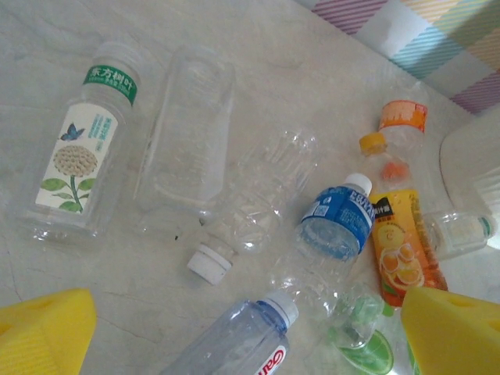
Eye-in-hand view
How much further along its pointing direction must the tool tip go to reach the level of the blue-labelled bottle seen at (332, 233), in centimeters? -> 17.3 centimeters
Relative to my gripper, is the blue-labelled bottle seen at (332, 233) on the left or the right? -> right
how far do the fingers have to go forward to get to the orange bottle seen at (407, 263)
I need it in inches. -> 7.2 inches
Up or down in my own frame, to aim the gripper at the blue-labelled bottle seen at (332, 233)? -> down
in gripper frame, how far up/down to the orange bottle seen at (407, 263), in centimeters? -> down by 13.8 centimeters
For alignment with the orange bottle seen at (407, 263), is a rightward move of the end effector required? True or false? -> true
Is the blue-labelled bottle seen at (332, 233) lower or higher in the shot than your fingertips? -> higher
